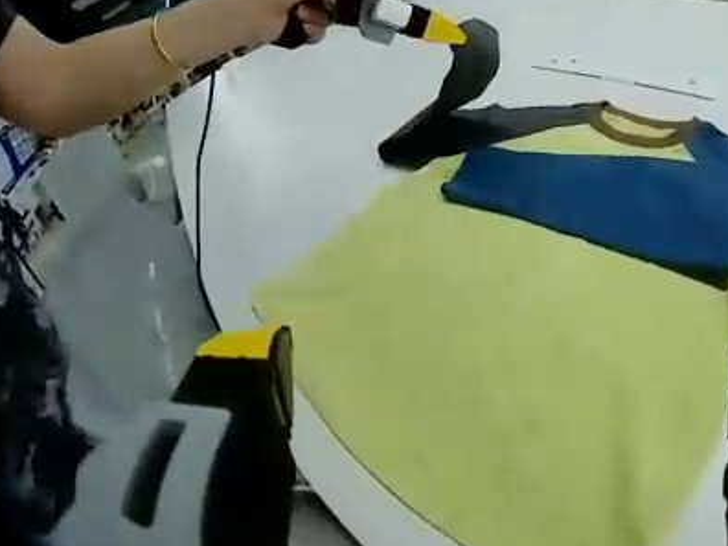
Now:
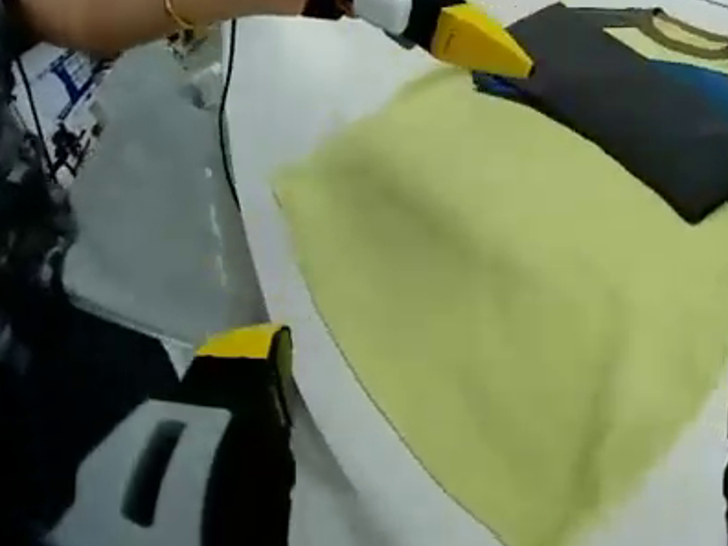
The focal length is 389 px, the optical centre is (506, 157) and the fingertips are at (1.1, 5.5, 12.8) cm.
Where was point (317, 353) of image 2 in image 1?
[323, 451]
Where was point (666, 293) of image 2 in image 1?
[659, 362]
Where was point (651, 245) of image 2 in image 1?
[638, 318]
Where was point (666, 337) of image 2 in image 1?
[666, 400]
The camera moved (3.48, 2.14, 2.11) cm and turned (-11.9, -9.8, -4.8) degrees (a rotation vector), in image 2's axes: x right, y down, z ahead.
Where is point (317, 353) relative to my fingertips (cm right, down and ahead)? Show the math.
In image 1: (323, 451)
Lens distortion: too large to triangulate
Estimated depth: about 20.1 cm
Right of the camera: about -11.9 cm
Down from the camera: about 12.4 cm
Offset = (right, down, depth) - fingertips = (-11.9, 12.4, 20.1) - (1.1, 5.5, 12.8) = (-13.0, 6.9, 7.3) cm
Would the fingertips close on that exact spot? no
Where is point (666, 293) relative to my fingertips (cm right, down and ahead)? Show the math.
In image 1: (659, 362)
Lens distortion: too large to triangulate
Estimated depth: about 19.0 cm
Right of the camera: about 8.7 cm
Down from the camera: about 7.4 cm
Offset = (right, down, depth) - fingertips = (8.7, 7.4, 19.0) - (1.1, 5.5, 12.8) = (7.6, 1.9, 6.2) cm
Would the fingertips close on that exact spot? no
